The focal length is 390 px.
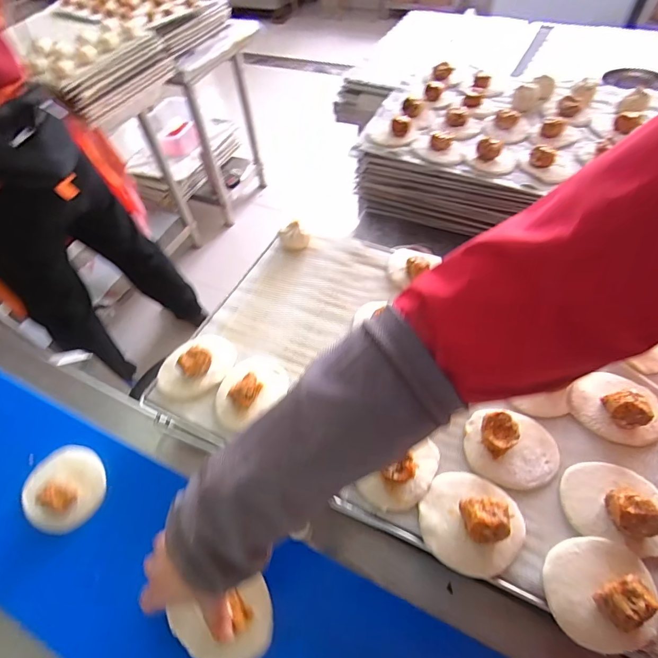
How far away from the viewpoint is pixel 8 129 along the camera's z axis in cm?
75.2

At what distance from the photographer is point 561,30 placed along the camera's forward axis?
1.149 meters

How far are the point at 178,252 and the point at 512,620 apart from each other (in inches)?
74.63

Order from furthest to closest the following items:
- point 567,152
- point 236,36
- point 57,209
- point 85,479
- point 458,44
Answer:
1. point 236,36
2. point 458,44
3. point 57,209
4. point 567,152
5. point 85,479

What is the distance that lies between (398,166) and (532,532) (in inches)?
25.59

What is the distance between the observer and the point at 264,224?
2104 mm

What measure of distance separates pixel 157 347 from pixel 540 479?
1.459 metres

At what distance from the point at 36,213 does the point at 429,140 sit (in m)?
0.873

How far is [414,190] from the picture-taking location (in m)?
0.786

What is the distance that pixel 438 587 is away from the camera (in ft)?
1.365

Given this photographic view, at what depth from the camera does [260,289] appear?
61.5 centimetres

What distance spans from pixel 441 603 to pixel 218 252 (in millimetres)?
1827

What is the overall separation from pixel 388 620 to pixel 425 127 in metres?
0.832

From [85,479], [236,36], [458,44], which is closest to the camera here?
[85,479]

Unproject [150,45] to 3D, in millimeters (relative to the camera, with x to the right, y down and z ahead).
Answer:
(-593, -940, 1288)

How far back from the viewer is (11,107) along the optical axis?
74.7cm

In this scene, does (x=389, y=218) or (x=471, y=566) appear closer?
(x=471, y=566)

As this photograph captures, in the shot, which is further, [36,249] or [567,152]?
[36,249]

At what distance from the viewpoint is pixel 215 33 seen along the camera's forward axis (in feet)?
5.113

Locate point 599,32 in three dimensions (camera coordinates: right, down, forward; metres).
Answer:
(0.785, -0.862, 1.129)

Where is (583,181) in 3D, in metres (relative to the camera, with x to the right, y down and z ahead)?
(0.139, -0.081, 0.212)

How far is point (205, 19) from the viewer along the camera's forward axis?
4.961ft

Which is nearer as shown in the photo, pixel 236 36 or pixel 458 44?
pixel 458 44
